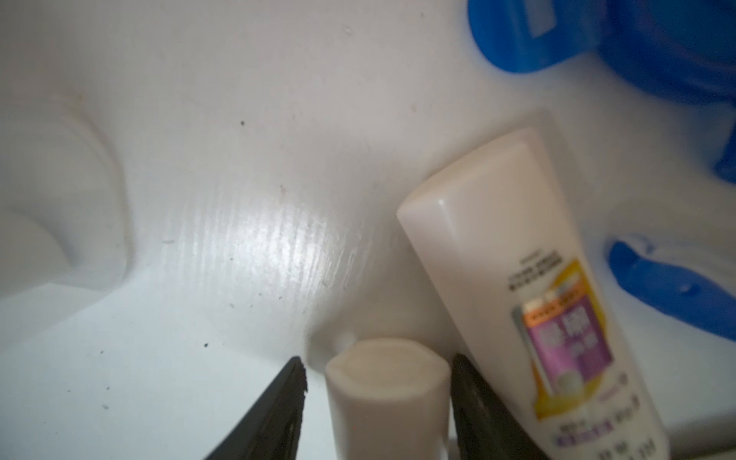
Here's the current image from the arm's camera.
- Can you confirm the white bottle seen at (571, 419) lies to the right of the end effector?
A. No
B. Yes
- B
